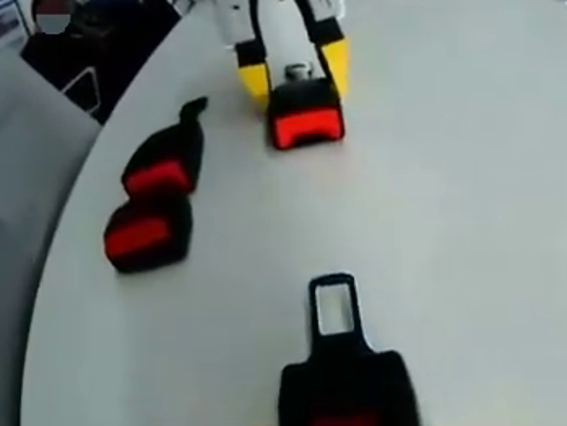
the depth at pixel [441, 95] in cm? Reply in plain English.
Roughly 26.5 cm.
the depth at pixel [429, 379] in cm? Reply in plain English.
Roughly 11.9 cm.
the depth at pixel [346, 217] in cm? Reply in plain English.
Roughly 18.8 cm.
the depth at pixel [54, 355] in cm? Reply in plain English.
Roughly 17.5 cm.
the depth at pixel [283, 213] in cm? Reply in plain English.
Roughly 20.1 cm.
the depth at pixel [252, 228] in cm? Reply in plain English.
Roughly 19.9 cm.
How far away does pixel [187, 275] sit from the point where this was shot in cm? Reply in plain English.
It's 18.7 cm away.
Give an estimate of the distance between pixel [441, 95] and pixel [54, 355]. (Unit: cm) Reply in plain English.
It comes to 35.5 cm.
